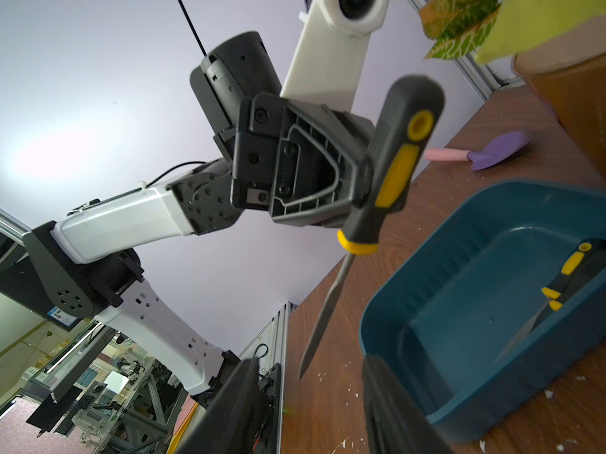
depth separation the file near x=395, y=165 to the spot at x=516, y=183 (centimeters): 18.5
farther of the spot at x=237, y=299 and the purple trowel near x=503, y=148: spot at x=237, y=299
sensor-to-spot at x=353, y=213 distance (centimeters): 10.8
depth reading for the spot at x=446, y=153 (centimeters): 52.5
